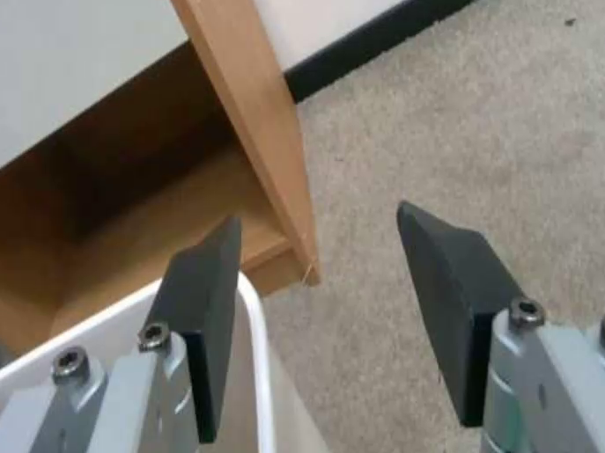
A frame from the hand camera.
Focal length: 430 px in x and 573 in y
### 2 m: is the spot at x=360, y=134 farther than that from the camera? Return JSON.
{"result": false}

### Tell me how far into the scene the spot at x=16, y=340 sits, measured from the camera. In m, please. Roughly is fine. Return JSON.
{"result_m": 0.56}

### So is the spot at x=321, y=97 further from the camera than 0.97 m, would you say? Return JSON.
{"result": false}

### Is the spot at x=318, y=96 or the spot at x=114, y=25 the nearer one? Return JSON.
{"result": "spot at x=114, y=25"}

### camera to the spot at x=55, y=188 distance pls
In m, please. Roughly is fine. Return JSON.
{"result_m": 0.72}

